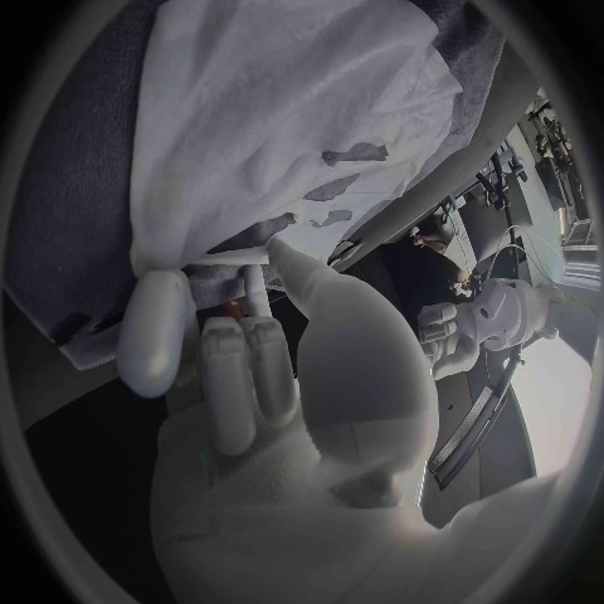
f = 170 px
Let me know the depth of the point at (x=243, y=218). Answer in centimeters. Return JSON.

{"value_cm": 7.5}

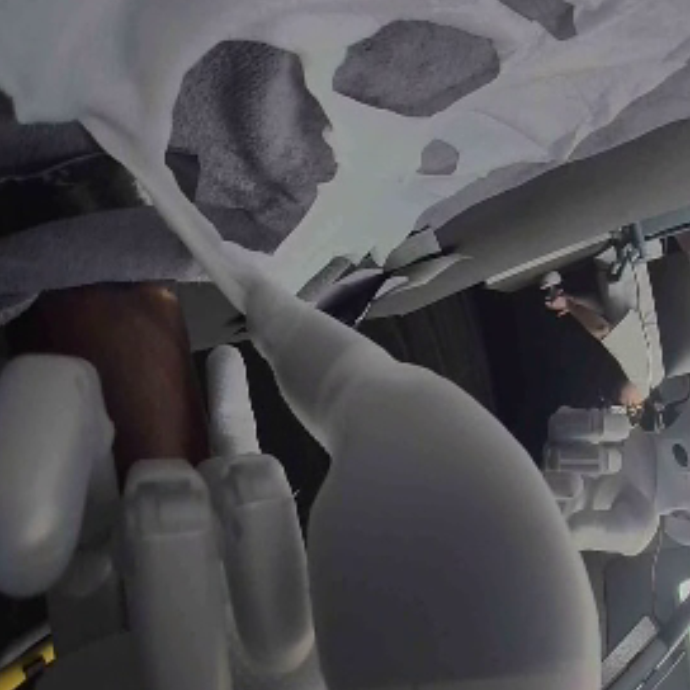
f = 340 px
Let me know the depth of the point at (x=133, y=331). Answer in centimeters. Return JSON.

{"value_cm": 11.3}

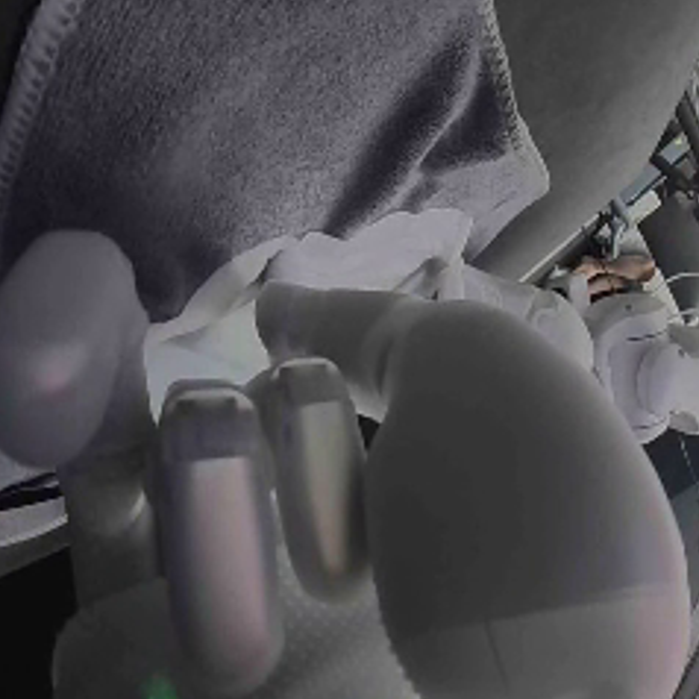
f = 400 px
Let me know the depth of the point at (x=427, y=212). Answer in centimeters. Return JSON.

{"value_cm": 19.4}

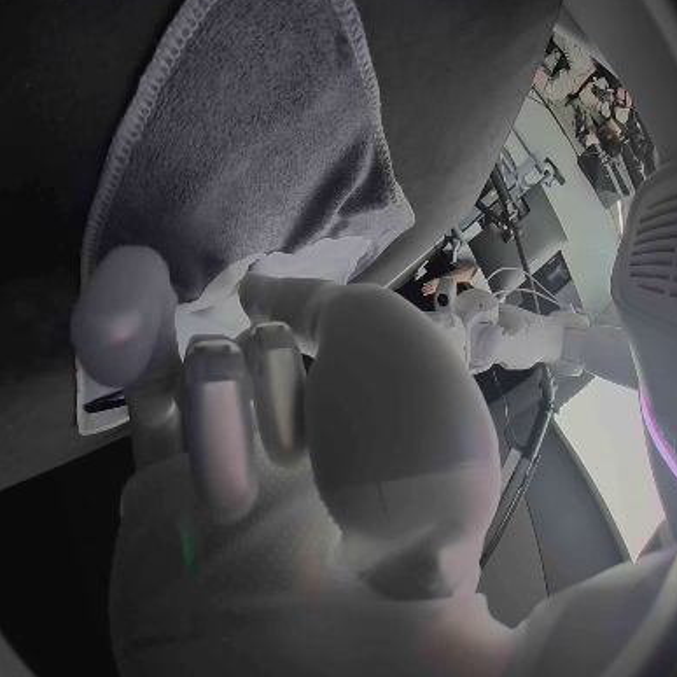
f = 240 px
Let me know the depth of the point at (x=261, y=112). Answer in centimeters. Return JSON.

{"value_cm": 6.2}

